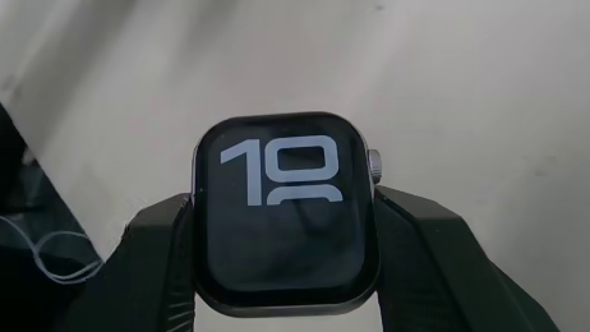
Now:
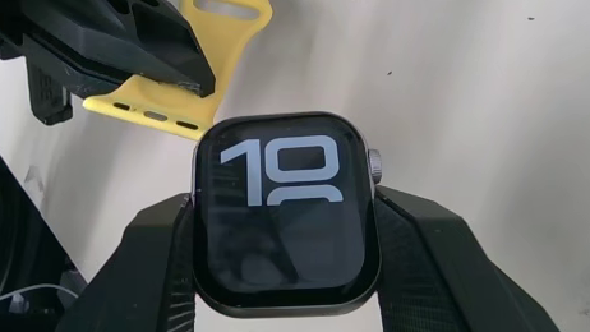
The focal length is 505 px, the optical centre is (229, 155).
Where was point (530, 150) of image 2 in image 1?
[469, 82]
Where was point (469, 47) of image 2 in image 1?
out of view
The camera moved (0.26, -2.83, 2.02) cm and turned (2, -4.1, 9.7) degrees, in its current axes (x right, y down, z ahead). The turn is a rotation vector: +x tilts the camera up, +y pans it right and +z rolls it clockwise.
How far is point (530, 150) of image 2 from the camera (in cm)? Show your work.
In image 1: (469, 82)
Lens distortion: small
With the camera's turn undone = (469, 82) rotated by (-2, 4.1, -9.7) degrees = (498, 54)
Shift in y = 54 - 150 = -96 px
Pixels from centre = 54 - 155 = -101 px
Depth = (focal length × move down - pixels from centre × move ahead) / shift = (505 × (-2.83) - (-101) × 2.02) / (-96) = (-1429.15 - (-204.02)) / (-96) = -1225.13 / (-96) = 12.8 cm
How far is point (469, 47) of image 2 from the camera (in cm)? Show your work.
In image 1: out of view, so can't triangulate
Estimated depth ≈ 14.1 cm
